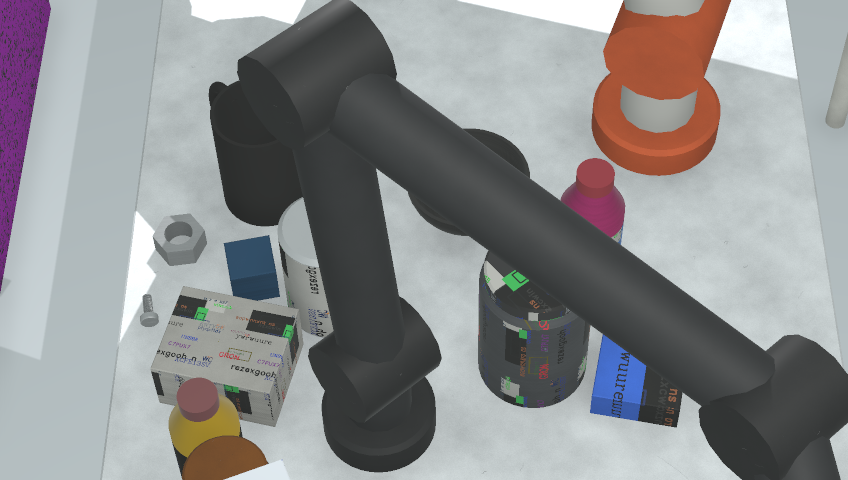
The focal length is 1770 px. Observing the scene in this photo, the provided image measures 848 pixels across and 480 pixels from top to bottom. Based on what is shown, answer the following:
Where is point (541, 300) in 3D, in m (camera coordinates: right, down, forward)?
(0.087, 0.045, 1.311)

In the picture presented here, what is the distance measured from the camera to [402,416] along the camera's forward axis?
136.7cm

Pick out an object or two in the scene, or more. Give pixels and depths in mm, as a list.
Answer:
- jar (527, 339): 1331 mm
- bolt (148, 313): 1461 mm

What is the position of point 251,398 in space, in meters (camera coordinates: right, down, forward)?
(-0.135, 0.124, 1.384)

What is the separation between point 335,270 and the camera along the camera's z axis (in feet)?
3.998

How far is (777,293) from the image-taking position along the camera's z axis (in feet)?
4.856

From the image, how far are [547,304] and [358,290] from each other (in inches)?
6.24

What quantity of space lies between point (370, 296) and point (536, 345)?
162mm

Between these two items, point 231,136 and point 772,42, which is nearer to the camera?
point 231,136

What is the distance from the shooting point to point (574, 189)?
139.9cm

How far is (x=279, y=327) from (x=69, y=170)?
46.38 inches

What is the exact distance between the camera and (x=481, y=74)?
162.8cm

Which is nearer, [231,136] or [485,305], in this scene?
[485,305]

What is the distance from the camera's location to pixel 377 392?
51.04 inches

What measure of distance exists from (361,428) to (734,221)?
1.272 feet

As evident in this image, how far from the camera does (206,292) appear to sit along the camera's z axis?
4.678ft

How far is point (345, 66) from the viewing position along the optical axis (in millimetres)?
1084

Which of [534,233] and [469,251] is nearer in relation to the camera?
[534,233]
